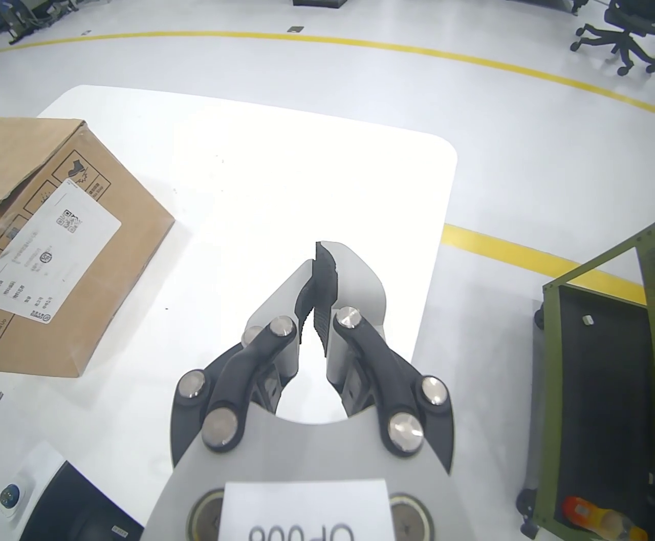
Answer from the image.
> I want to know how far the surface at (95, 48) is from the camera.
2.20 m
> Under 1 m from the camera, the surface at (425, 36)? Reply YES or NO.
NO
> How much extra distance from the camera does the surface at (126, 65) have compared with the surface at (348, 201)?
1.57 m
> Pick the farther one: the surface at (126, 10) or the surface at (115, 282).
the surface at (126, 10)
